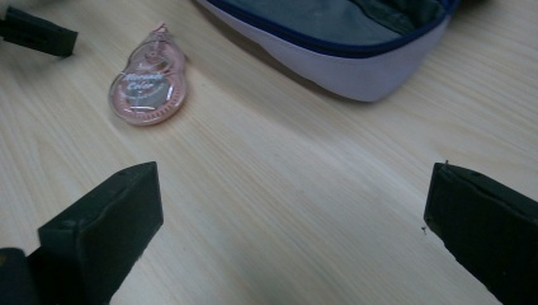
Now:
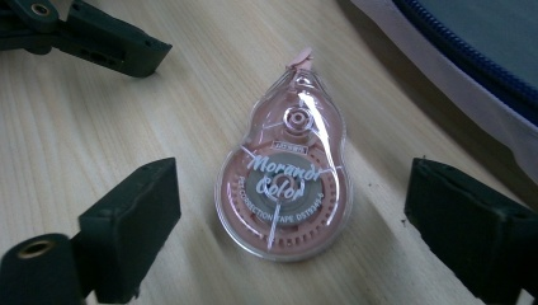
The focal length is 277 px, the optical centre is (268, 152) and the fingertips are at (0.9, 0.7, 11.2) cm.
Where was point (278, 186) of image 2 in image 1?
[139, 84]
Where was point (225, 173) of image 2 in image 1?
[111, 86]
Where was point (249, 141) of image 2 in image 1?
[126, 70]
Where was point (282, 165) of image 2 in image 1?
[142, 75]
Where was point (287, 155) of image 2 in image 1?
[147, 72]
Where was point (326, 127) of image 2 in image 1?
[171, 57]
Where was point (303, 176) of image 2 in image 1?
[154, 78]
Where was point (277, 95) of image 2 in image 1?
[142, 47]
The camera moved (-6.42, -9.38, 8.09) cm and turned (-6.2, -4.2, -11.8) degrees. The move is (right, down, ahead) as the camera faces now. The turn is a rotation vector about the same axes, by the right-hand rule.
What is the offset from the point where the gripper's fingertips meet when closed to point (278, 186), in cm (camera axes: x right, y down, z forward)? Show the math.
Same point in image 1: (139, 84)
Lens distortion: small
Without the rotation = (139, 84) rotated by (6.2, 4.2, 11.8) degrees = (178, 30)
Shift in y = 30 − 186 = -156 px
Pixels from centre = 30 − 152 = -122 px
Depth = (focal length × move down − pixels from centre × move ahead) ÷ shift = (277 × (-9.38) − (-122) × 8.09) ÷ (-156) = (-2598.26 − (-986.98)) ÷ (-156) = -1611.28 ÷ (-156) = 10.3 cm
Right of the camera = (x − centre x) × depth ÷ focal length = (278 − 268) × 10.3 ÷ 277 = 0.4 cm
Down from the camera = (y − centre y) × depth ÷ focal length = (186 − 152) × 10.3 ÷ 277 = 1.3 cm
From the fingertips = (right, down, depth) − fingertips = (0.4, 1.3, 10.3) − (0.9, 0.7, 11.2) = (-0.5, 0.6, -0.9) cm
Between the fingers? yes
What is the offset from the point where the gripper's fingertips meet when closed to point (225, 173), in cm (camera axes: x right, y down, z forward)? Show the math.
Same point in image 1: (111, 86)
Lens distortion: small
Without the rotation = (111, 86) rotated by (6.2, 4.2, 11.8) degrees = (151, 27)
Shift in y = 27 − 173 = -146 px
Pixels from centre = 27 − 152 = -125 px
Depth = (focal length × move down − pixels from centre × move ahead) ÷ shift = (277 × (-9.38) − (-125) × 8.09) ÷ (-146) = (-2598.26 − (-1011.25)) ÷ (-146) = -1587.01 ÷ (-146) = 10.9 cm
Right of the camera = (x − centre x) × depth ÷ focal length = (225 − 268) × 10.9 ÷ 277 = -1.7 cm
Down from the camera = (y − centre y) × depth ÷ focal length = (173 − 152) × 10.9 ÷ 277 = 0.8 cm
From the fingertips = (right, down, depth) − fingertips = (-1.7, 0.8, 10.9) − (0.9, 0.7, 11.2) = (-2.6, 0.1, -0.3) cm
Between the fingers? maybe
